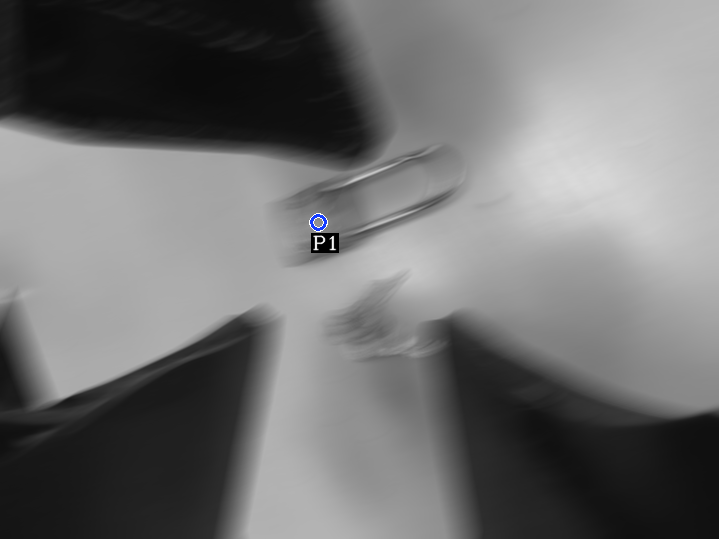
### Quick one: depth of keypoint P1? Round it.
7 inches.

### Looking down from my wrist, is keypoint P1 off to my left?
Yes.

